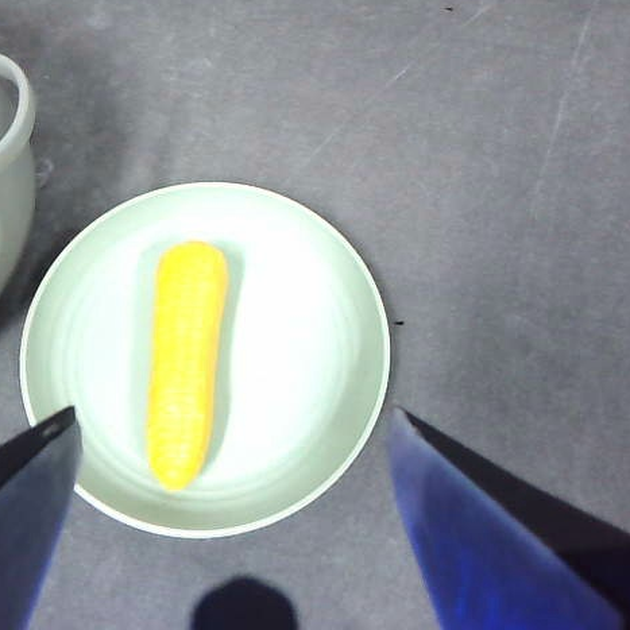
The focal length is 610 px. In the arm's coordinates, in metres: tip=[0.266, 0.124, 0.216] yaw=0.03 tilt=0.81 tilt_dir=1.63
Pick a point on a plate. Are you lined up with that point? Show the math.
Plate: pixel (347, 321)
Spot straight below the gripper: (240, 518)
Error right in the image ≈ 0.060 m
Error up in the image ≈ 0.106 m
Image right, in the arm's axes = (cos(yaw), sin(yaw)) = (cos(0.03), sin(0.03)) = (1.000, 0.030)
Image up, in the arm's axes = (-sin(yaw), cos(yaw)) = (-0.030, 1.000)
Move = error right * image right + error up * image up = 0.060 * (1.000, 0.030) + 0.106 * (-0.030, 1.000) = (0.057, 0.108) m
Goal = tip + move = (0.266, 0.124) + (0.057, 0.108) = (0.323, 0.232) m
Length of the move = sqrt(0.057^2 + 0.108^2) = 0.122 m
Lined up (within 0.02 m)? 0.122 >= 0.02, so no
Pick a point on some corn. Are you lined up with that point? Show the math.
Corn: pixel (185, 360)
Spot straight below the gripper: (240, 518)
Error right in the image ≈ -0.029 m
Error up in the image ≈ 0.074 m
Image right, in the arm's axes = (cos(yaw), sin(yaw)) = (cos(0.03), sin(0.03)) = (1.000, 0.030)
Image up, in the arm's axes = (-sin(yaw), cos(yaw)) = (-0.030, 1.000)
Move = error right * image right + error up * image up = -0.029 * (1.000, 0.030) + 0.074 * (-0.030, 1.000) = (-0.031, 0.073) m
Goal = tip + move = (0.266, 0.124) + (-0.031, 0.073) = (0.235, 0.197) m
Length of the move = sqrt((-0.031)^2 + 0.073^2) = 0.079 m
Lined up (within 0.02 m)? 0.079 >= 0.02, so no
